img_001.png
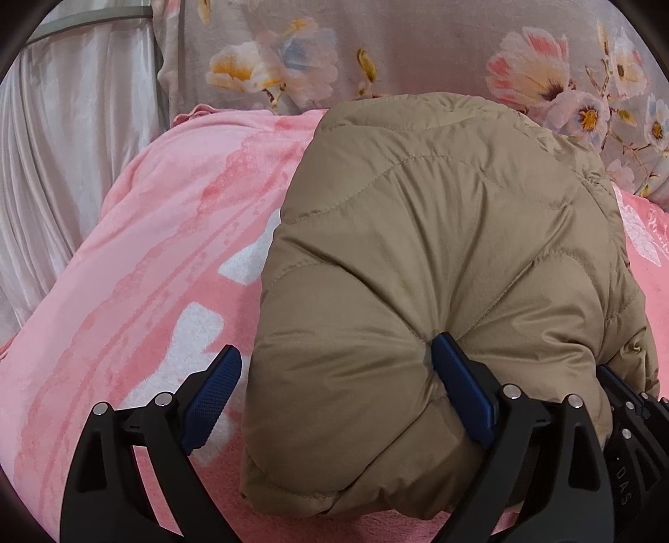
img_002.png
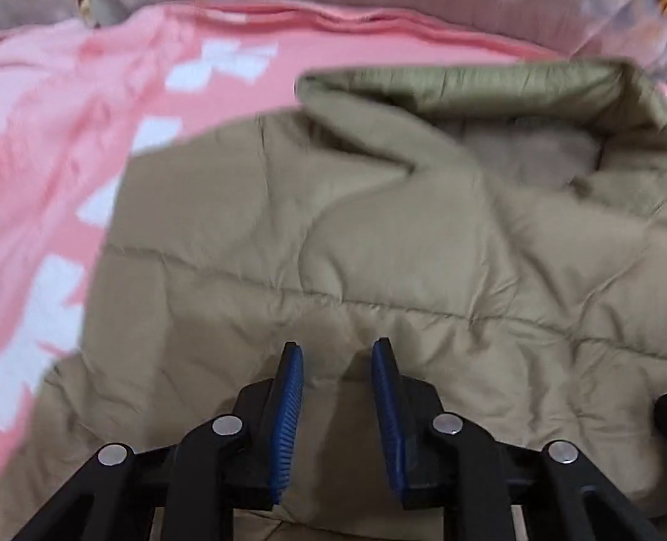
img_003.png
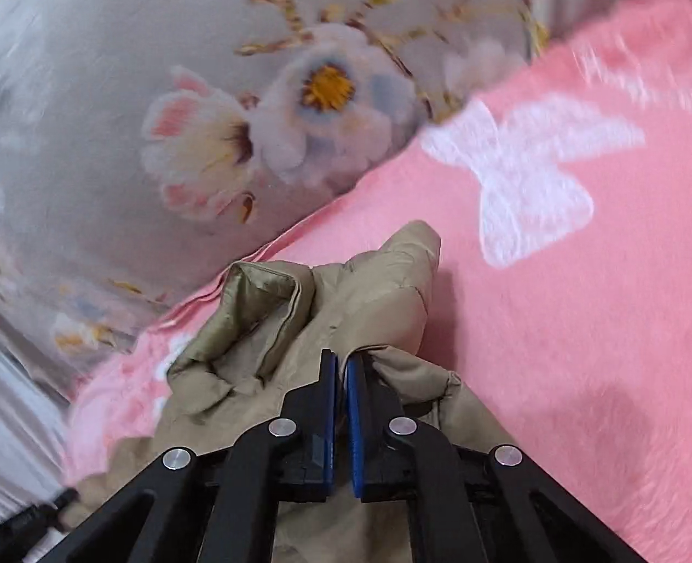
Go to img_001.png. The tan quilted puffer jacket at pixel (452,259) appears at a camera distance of 106 mm.
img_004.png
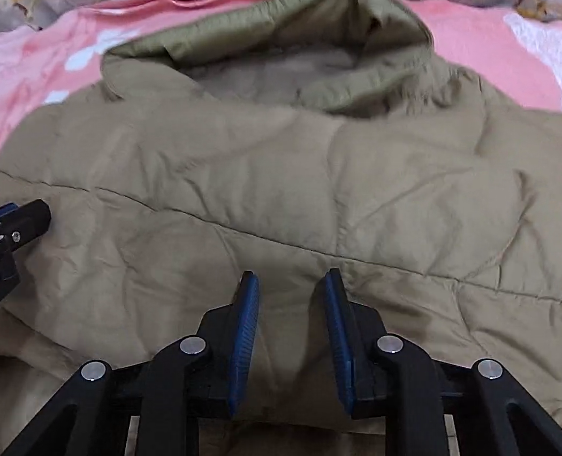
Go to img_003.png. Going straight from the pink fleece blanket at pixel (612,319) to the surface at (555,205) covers 119 mm.
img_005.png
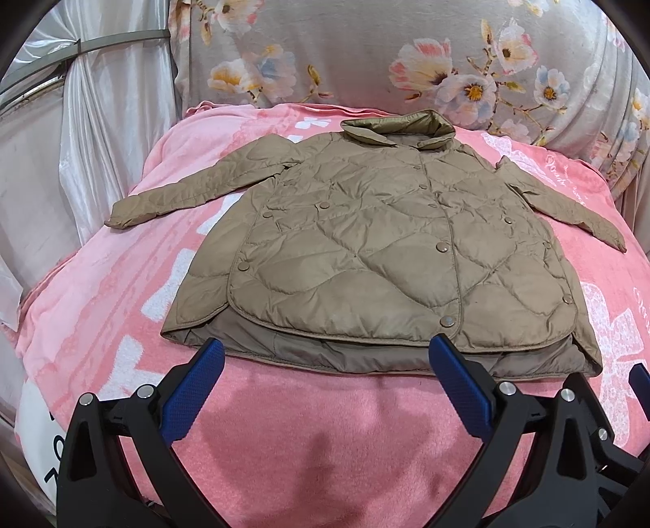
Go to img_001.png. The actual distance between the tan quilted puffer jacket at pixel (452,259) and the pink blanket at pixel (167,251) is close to 286 mm.
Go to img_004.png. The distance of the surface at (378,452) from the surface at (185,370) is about 80 mm.
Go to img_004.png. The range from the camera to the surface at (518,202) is 122 mm.
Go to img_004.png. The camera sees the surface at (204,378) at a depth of 70 mm.
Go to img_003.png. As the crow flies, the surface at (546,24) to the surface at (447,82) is 187 mm.
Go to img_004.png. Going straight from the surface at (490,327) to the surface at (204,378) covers 99 mm.
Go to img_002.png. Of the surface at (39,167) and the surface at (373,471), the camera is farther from the surface at (39,167).
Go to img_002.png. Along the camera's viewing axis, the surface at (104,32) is 311 mm out.
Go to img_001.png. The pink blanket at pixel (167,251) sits 253 mm from the camera.
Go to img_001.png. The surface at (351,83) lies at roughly 401 mm from the camera.
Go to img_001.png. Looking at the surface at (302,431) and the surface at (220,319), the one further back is the surface at (220,319).
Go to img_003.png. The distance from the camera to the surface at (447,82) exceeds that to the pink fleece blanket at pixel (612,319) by 249 mm.
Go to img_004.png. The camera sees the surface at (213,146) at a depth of 149 mm.
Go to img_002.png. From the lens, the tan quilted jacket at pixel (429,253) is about 146 mm away.
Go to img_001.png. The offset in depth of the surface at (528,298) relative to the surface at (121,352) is -61 mm.
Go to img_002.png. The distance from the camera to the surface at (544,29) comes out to 306 mm.
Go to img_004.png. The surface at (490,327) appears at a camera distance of 101 mm.
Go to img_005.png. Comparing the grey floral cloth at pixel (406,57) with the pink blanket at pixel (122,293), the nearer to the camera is the pink blanket.
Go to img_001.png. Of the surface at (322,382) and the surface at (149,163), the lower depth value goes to the surface at (322,382).
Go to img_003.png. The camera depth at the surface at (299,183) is 452 mm.
